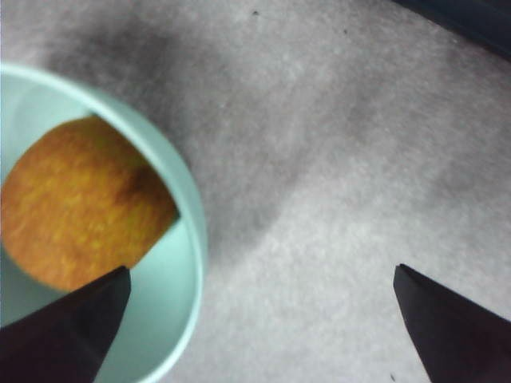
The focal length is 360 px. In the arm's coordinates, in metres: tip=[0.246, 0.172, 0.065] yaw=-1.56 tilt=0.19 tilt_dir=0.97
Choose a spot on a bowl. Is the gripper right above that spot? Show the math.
Bowl: at (40, 100)
Going straight down, the gripper lands at: (278, 232)
Gap right in the image ≈ -0.093 m
Gap up in the image ≈ 0.056 m
Image right, in the arm's axes = (cos(yaw), sin(yaw)) = (cos(-1.56), sin(-1.56)) = (0.011, -1.000)
Image up, in the arm's axes = (-sin(yaw), cos(yaw)) = (1.000, 0.011)
Move = gap right · image right + gap up · image up = -0.093 · (0.011, -1.000) + 0.056 · (1.000, 0.011) = (0.055, 0.094) m
New position = tip + move = (0.246, 0.172) + (0.055, 0.094) = (0.301, 0.266) m
Distance to move = √(0.055² + 0.094²) = 0.109 m
Lined up (within 0.02 m)? 0.109 ≥ 0.02, so no
